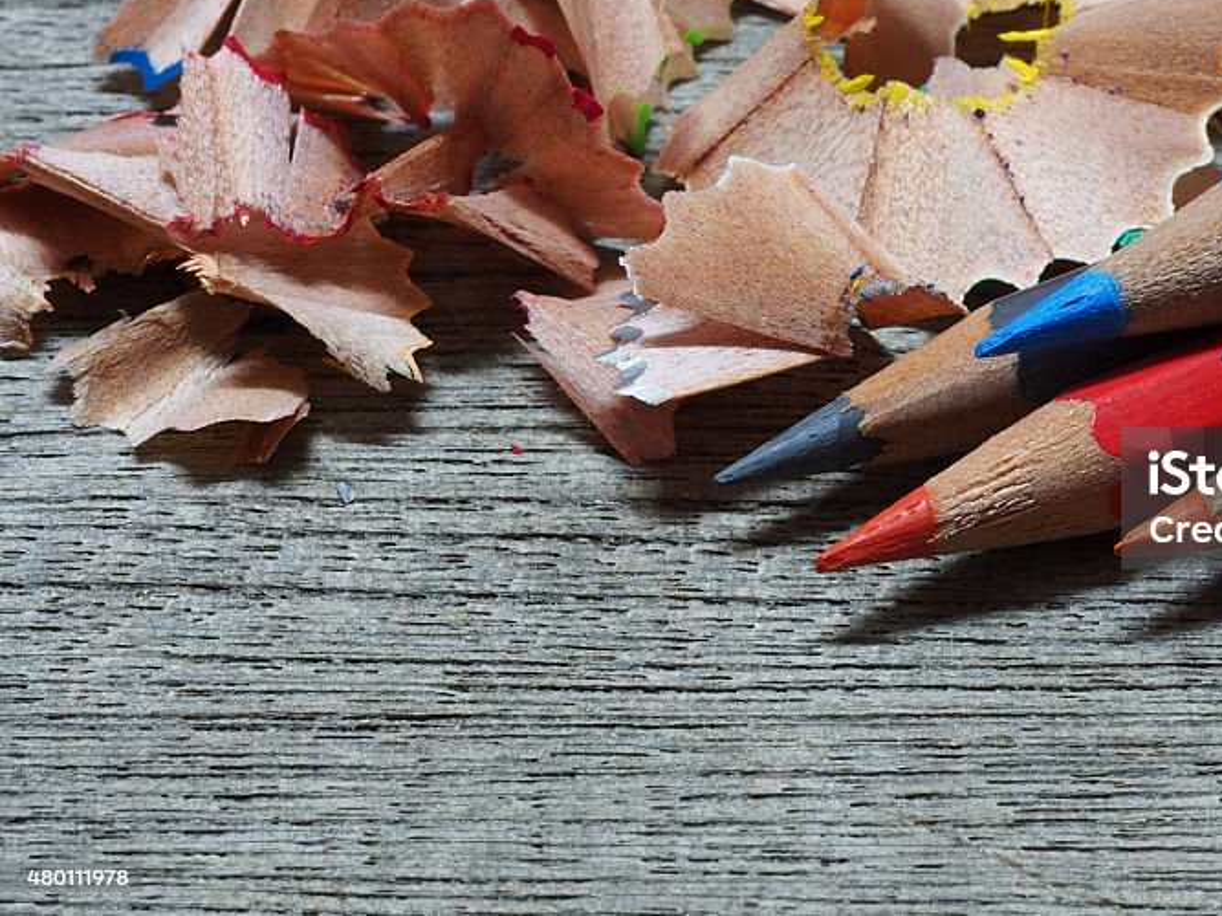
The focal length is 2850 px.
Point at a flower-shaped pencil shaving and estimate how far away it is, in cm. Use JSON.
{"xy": [997, 48], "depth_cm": 20.7}
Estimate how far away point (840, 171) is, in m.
0.20
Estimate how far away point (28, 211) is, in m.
0.20
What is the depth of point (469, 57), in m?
0.20
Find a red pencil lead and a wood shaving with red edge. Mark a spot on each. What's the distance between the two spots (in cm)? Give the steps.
Red pencil lead: at (885, 535), depth: about 17.2 cm
Wood shaving with red edge: at (261, 211), depth: about 19.0 cm
Difference in the image plane: about 4.6 cm
Depth difference = 19.0 - 17.2 = 1.8 cm
Straight-line distance = sqrt(difference in the image plane^2 + depth difference^2) = sqrt(4.6^2 + 1.8^2) = 4.9 cm
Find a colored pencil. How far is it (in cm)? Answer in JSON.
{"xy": [1085, 449], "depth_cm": 17.3}
